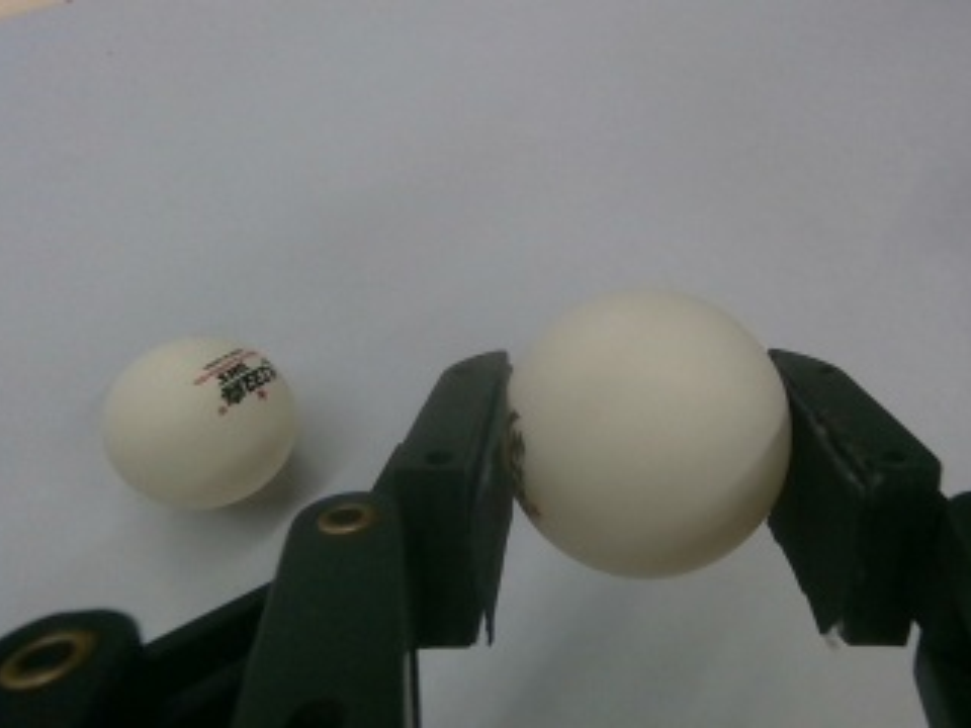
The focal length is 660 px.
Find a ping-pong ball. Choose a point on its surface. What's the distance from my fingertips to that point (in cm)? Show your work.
Where the fingertips would meet: at (630, 408), depth ≈ 11.4 cm
Ping-pong ball: at (650, 426), depth ≈ 7.0 cm
Ahead = object depth − fingertip depth = 7.0 − 11.4 = -4.4 cm
Right of the fingertips ≈ -0.1 cm
Down from the fingertips ≈ -0.1 cm
Straight-line distance = √(ahead² + right² + down²) = √((-4.4)² + (-0.1)² + (-0.1)²) = 4.4 cm
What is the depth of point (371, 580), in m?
0.055
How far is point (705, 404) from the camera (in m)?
0.071
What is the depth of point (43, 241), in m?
0.196
